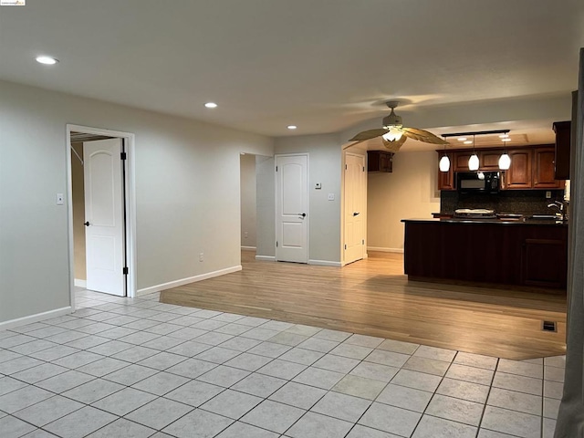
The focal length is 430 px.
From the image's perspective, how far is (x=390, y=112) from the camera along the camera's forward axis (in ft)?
19.0

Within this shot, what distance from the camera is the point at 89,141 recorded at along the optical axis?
5.79 metres

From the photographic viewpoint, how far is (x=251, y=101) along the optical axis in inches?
201

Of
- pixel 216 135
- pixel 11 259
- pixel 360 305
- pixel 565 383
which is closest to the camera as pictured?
pixel 565 383

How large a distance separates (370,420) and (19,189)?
3.92 meters

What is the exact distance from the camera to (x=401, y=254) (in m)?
9.37

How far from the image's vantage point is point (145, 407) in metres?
2.62

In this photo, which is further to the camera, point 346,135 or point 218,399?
point 346,135

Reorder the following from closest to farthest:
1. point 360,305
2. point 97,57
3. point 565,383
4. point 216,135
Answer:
point 565,383 < point 97,57 < point 360,305 < point 216,135

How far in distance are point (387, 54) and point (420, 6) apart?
863 millimetres

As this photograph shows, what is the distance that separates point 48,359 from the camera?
11.2ft

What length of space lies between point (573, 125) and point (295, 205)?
18.1ft

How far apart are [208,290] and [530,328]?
385 cm

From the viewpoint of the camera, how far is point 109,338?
390 cm

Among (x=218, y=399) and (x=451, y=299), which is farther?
(x=451, y=299)

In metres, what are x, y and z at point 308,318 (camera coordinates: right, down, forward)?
(0.18, 1.05, 4.52)

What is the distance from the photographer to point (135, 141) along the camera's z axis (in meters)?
5.49

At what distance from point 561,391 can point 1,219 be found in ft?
16.0

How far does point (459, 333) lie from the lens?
3.99 meters

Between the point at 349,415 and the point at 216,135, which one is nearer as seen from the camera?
the point at 349,415

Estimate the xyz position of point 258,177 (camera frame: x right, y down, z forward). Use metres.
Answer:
(-0.67, -0.83, 8.59)

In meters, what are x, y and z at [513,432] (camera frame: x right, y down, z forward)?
(1.20, 1.16, 2.32)

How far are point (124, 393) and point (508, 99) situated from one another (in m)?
5.07
